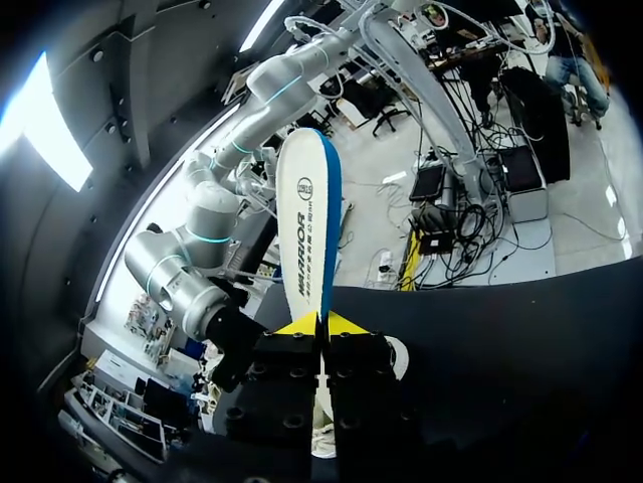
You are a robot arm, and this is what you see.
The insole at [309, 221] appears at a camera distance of 4.4in.
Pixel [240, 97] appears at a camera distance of 168.8in.
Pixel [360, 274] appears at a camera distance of 63.1in.
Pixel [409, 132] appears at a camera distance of 89.8in.
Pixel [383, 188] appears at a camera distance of 79.8in.
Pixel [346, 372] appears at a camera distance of 2.7in.
